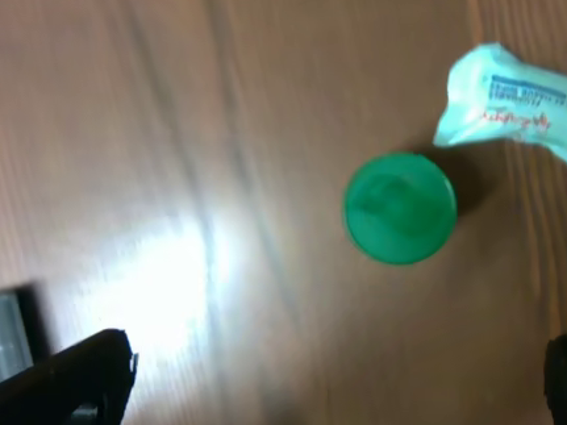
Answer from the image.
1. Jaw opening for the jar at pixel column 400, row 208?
6.4 centimeters
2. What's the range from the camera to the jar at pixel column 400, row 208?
24.3 centimeters
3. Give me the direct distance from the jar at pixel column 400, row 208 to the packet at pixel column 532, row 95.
11.9 centimeters
